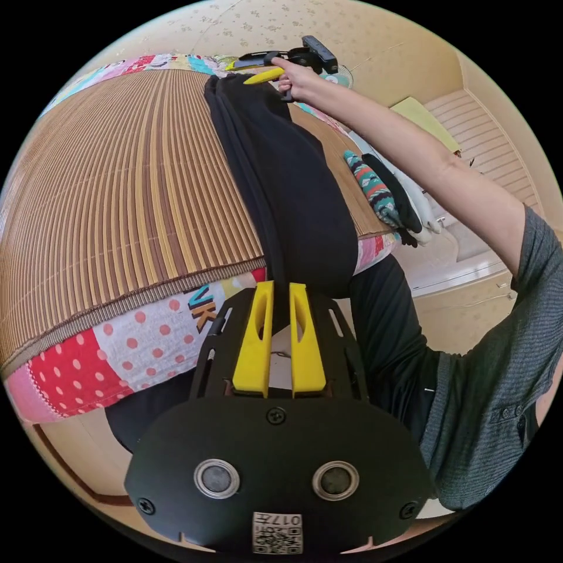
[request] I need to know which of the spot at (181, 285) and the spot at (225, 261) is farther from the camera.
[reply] spot at (225, 261)
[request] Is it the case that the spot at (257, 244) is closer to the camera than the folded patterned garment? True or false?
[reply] True
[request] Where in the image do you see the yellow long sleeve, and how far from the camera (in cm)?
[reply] Not in the image
